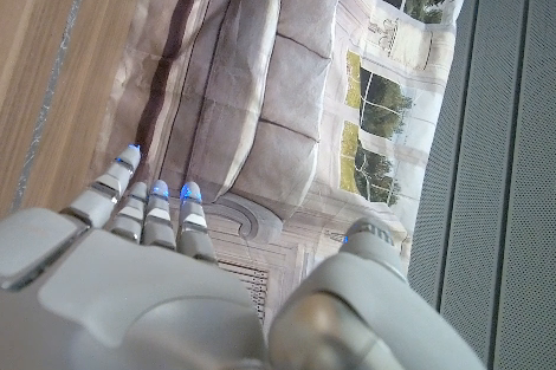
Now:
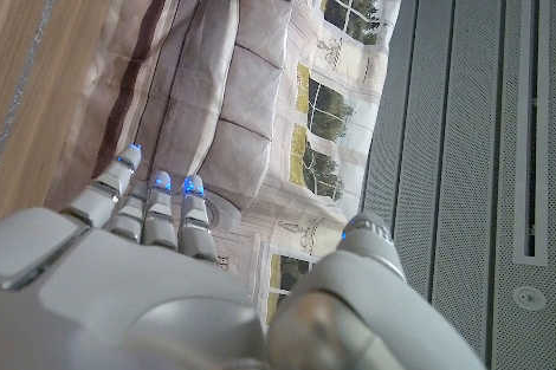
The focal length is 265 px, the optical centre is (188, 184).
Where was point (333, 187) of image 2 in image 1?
[387, 190]
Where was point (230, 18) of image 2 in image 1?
[270, 4]
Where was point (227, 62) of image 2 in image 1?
[268, 54]
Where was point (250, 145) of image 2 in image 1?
[294, 148]
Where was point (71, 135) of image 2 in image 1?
[100, 143]
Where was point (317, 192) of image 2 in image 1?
[370, 198]
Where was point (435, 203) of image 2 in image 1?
[505, 203]
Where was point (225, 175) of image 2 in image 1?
[266, 182]
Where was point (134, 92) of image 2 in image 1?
[165, 94]
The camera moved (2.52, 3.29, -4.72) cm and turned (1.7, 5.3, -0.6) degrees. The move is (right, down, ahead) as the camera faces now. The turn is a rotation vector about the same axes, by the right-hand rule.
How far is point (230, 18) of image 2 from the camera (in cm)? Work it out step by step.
Match in image 1: (270, 4)
Lens distortion: small, but non-square pixels can throw off triangulation
Depth by eye ≈ 64.3 cm
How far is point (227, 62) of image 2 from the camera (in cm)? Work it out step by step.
Match in image 1: (268, 54)
Lens distortion: small, but non-square pixels can throw off triangulation
Depth by eye ≈ 62.3 cm
